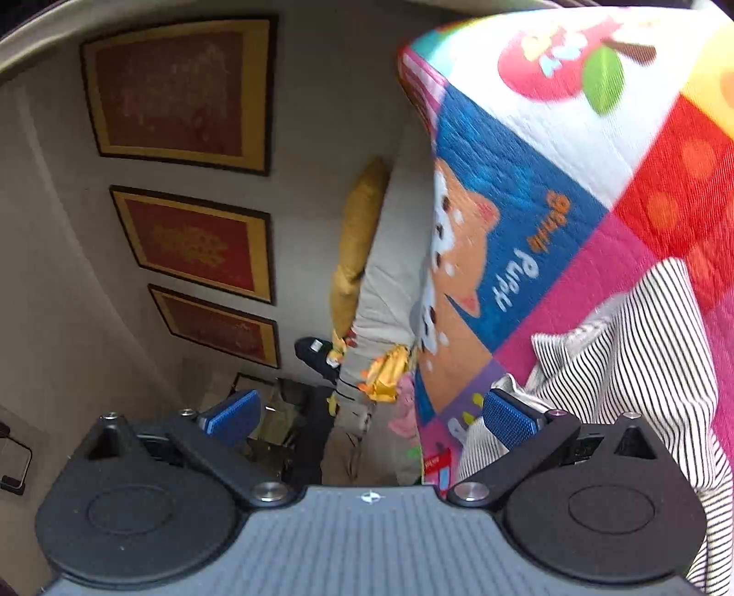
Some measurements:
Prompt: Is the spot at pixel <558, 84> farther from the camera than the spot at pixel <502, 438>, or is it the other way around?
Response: The spot at pixel <558, 84>

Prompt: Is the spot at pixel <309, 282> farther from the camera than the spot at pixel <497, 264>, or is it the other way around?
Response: The spot at pixel <309, 282>

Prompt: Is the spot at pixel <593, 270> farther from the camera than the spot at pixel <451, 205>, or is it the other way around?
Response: The spot at pixel <451, 205>

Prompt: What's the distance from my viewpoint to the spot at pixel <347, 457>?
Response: 211.0cm

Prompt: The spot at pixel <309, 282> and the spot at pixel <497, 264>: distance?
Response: 155.4cm

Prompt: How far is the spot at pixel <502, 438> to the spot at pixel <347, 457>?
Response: 220.8cm

